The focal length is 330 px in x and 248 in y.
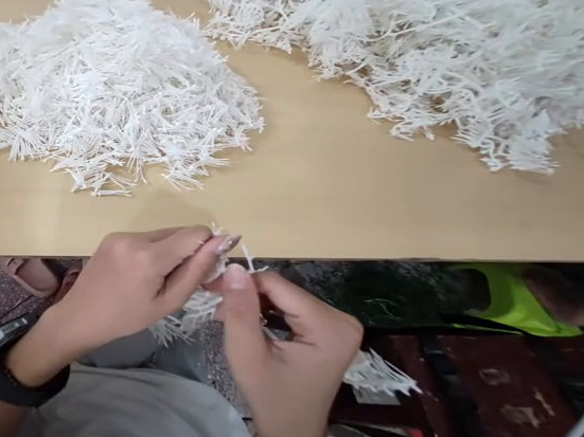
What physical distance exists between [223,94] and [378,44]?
0.760 feet

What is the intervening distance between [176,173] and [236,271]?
0.140 metres

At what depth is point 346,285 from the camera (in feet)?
4.341

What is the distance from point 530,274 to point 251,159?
1.401m

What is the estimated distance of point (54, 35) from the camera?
19.4cm

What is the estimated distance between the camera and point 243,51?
0.413 meters

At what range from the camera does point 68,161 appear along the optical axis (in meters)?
0.231

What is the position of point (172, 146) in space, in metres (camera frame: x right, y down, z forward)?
(-0.090, -0.079, 0.271)

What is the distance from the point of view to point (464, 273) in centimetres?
170.0

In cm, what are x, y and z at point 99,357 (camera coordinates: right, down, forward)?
(-18.2, 19.3, 31.9)

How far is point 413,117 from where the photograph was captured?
464mm

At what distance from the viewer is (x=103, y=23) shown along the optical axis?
0.215 metres

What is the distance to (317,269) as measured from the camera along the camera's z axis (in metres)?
1.310

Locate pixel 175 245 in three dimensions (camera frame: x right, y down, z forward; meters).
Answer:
(-0.056, 0.021, 0.175)

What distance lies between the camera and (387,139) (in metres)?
0.444

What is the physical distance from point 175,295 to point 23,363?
116 millimetres
